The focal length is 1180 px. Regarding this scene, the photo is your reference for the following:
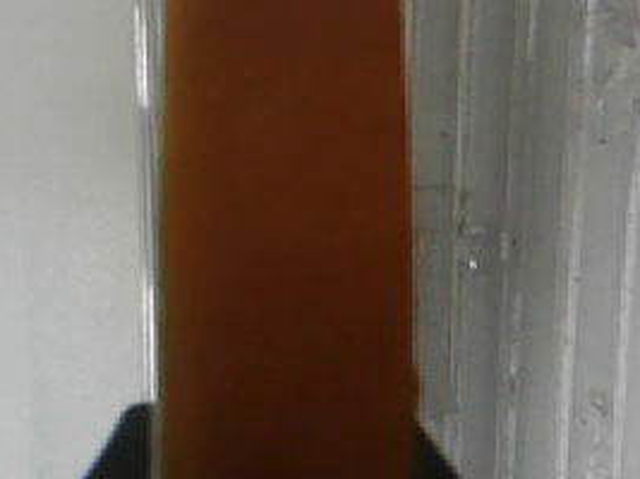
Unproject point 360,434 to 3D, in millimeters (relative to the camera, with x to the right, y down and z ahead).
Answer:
(3, 14, 85)

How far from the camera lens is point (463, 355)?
0.250 meters

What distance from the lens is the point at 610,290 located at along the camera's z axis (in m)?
0.248

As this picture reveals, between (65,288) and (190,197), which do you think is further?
(65,288)

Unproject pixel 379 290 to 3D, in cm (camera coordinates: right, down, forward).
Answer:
(0.4, 0.4, 8.5)

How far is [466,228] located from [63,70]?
87 millimetres

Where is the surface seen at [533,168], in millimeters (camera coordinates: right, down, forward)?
(43, -14, 240)

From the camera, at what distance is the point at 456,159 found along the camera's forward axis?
238mm

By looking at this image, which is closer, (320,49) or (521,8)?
(320,49)

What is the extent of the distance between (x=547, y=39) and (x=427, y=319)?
2.43 inches

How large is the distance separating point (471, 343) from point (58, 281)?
0.086 m

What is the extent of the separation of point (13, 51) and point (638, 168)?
0.126 meters

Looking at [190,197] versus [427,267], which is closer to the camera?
[190,197]

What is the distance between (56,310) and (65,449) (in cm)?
3.1

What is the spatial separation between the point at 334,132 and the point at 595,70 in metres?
0.162

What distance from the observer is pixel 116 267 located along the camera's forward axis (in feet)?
0.783

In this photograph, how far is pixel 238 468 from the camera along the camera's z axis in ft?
0.275

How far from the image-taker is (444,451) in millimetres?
255

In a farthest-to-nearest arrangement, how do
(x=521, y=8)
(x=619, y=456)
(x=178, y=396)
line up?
(x=619, y=456) > (x=521, y=8) > (x=178, y=396)

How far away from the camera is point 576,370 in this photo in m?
0.252

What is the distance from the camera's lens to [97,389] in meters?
0.245

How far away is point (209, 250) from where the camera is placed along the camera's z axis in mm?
84

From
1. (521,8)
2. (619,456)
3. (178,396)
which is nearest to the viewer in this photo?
(178,396)
